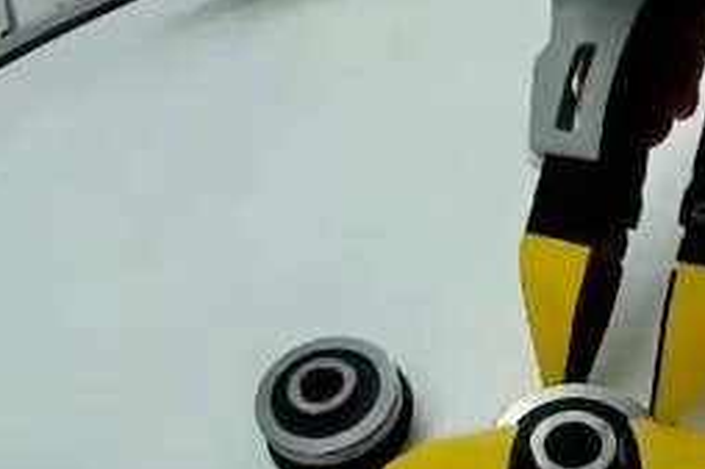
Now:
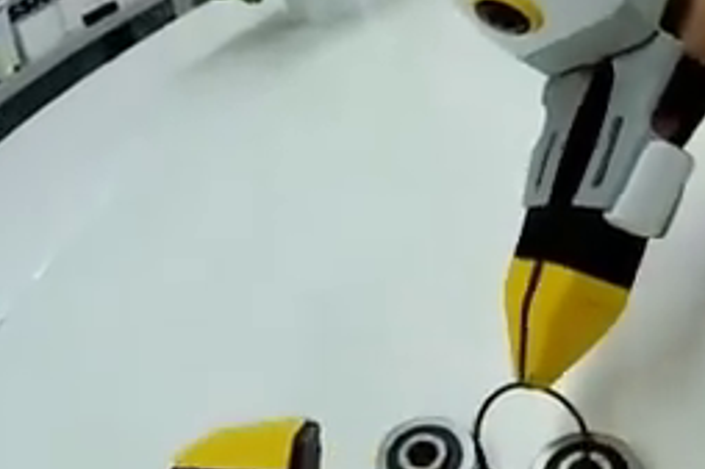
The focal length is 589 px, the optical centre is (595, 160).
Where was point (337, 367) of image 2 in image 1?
[249, 289]
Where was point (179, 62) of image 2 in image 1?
[157, 16]
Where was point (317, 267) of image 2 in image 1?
[253, 187]
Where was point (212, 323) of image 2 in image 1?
[124, 238]
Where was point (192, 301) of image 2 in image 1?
[111, 216]
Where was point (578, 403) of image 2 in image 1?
hidden
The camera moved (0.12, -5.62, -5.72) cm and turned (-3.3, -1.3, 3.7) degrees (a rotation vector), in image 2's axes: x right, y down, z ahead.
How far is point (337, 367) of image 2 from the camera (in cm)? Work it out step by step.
Match in image 1: (249, 289)
Lens distortion: too large to triangulate
Depth: about 26.1 cm
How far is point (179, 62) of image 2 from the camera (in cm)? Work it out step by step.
Match in image 1: (157, 16)
Lens distortion: too large to triangulate
Depth: about 74.9 cm
